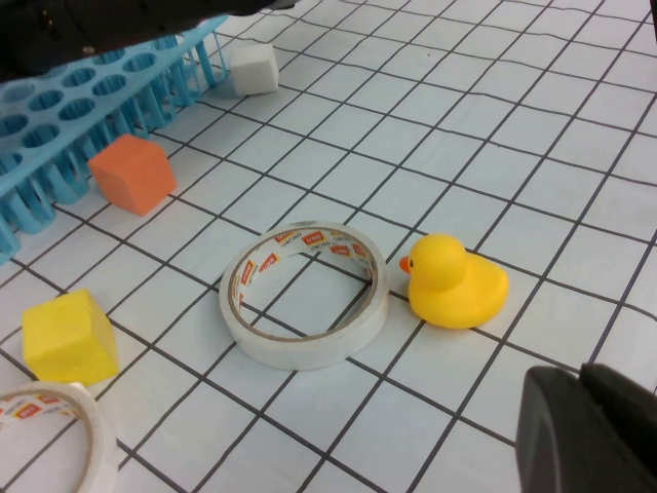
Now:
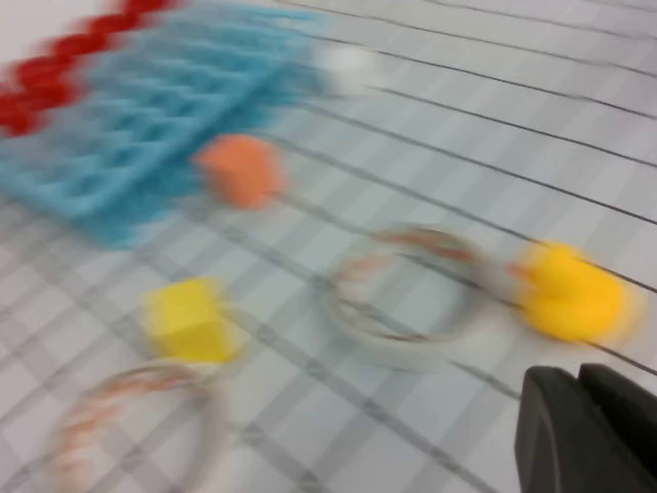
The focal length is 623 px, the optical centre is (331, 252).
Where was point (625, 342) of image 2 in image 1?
[512, 330]
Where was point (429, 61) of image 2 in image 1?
[332, 59]
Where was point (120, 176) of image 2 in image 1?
[2, 184]
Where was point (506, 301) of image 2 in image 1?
[401, 295]
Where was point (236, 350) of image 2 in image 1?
[128, 361]
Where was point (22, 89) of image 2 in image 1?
out of view
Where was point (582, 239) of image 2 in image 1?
[474, 231]
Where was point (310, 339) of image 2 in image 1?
[206, 345]
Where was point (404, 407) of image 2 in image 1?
[299, 408]
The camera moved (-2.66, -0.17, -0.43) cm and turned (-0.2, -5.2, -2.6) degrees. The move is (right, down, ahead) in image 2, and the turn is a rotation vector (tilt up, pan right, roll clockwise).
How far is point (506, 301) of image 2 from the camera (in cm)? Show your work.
Match in image 1: (401, 295)
Lens distortion: small
Without the rotation = (401, 295) rotated by (0.2, 5.2, 2.6) degrees = (457, 298)
Parallax in x = 457 - 506 = -49 px
Pixels from centre = 457 - 331 = 126 px
Depth = (focal length × move right - pixels from centre × move ahead) / parallax = (623 × (-2.66) - 126 × (-0.43)) / (-49) = (-1657.18 - (-54.18)) / (-49) = -1603 / (-49) = 32.7 cm
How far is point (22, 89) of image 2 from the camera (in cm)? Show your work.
Match in image 1: out of view, so can't triangulate
Estimated depth ≈ 43.7 cm
